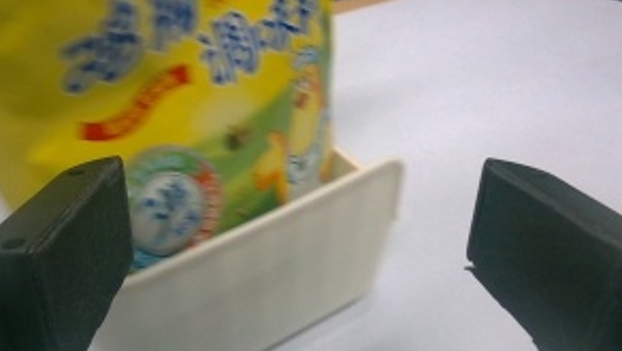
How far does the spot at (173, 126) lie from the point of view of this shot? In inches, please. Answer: The range from the camera to the spot at (173, 126) is 5.6 inches.
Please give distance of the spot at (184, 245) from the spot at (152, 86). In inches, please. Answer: Straight-line distance, the spot at (184, 245) to the spot at (152, 86): 2.0 inches.
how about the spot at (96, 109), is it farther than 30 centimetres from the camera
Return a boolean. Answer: False
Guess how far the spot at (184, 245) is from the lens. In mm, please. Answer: Relative to the camera, the spot at (184, 245) sits at a depth of 149 millimetres.
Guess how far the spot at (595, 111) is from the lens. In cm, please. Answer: The depth of the spot at (595, 111) is 38.4 centimetres.
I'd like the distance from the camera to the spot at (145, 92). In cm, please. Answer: In camera coordinates, the spot at (145, 92) has a depth of 13.6 centimetres.
